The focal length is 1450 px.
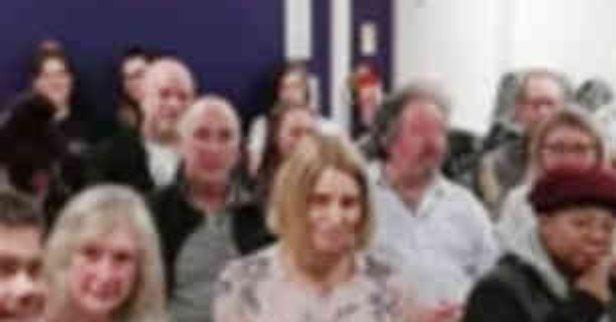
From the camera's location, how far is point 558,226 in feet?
8.97

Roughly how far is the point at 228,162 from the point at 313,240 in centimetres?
83

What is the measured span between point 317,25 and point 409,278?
831cm

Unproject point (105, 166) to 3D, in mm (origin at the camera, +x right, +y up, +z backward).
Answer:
(-555, -15, -4051)

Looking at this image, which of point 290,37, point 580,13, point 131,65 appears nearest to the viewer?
point 131,65

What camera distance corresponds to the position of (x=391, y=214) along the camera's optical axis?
3686 mm

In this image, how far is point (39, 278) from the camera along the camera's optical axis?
5.73 feet

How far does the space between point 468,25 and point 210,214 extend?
21.4 feet

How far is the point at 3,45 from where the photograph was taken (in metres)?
5.62

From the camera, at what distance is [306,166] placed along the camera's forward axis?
2.90m

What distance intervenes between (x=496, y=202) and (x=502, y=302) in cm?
239

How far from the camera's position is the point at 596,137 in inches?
148

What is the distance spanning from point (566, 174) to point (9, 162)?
5.64 feet

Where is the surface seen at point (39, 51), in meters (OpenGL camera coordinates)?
(-1.00, 0.41, -5.52)

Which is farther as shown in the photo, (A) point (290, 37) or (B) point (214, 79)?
(A) point (290, 37)

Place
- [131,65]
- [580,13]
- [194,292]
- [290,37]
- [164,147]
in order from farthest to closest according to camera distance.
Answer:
[290,37]
[580,13]
[131,65]
[164,147]
[194,292]

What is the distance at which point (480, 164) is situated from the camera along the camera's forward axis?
559cm

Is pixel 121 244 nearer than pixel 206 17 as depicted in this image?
Yes

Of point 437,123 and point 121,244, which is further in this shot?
point 437,123

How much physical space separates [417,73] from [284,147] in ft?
23.3

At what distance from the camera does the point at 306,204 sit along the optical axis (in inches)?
113

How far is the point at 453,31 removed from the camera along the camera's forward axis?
10.2 metres

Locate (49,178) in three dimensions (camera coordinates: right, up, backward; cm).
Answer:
(-68, -5, -387)
